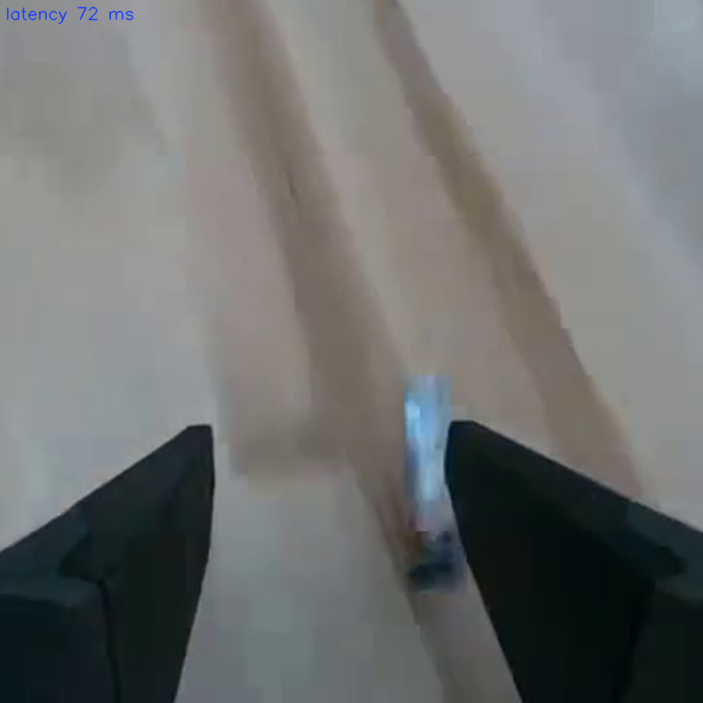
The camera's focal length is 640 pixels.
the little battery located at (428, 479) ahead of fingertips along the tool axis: 0.015 m.
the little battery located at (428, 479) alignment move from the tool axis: 0.020 m to the right and 0.013 m down.
